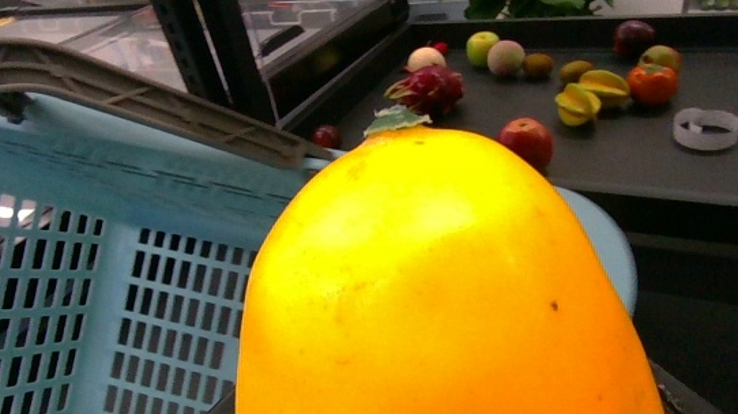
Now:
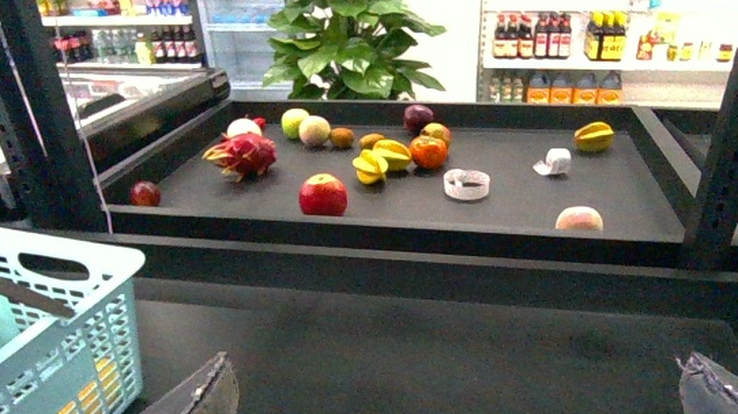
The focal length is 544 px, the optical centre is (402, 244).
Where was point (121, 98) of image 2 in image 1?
[300, 30]
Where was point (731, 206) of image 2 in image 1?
out of view
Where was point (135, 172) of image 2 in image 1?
[315, 113]
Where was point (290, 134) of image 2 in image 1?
[477, 62]
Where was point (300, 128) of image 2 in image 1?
[489, 55]
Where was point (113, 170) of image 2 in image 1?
[294, 113]
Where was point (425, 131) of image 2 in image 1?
[647, 57]
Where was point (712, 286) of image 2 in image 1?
out of view
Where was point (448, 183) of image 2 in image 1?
[680, 126]
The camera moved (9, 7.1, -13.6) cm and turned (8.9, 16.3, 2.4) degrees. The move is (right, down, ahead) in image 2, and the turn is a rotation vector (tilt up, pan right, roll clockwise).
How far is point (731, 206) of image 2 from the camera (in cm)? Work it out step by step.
Match in image 1: out of view, so can't triangulate
Estimated depth ≈ 72.5 cm
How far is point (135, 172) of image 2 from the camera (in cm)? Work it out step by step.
Match in image 1: (315, 113)
Lens distortion: small
Corrected for the turn = (315, 113) rotated by (-8.9, -16.3, -2.4) degrees = (144, 200)
Disparity in y = 200 - 172 = 28 px
Pixels from centre = 200 - 244 = -44 px
Depth = (focal length * move down - pixels from centre * move ahead) / disparity = (544 * 7.1 - (-44) * (-13.6)) / 28 = (3862.4 - 598.4) / 28 = 3264 / 28 = 116.6 cm
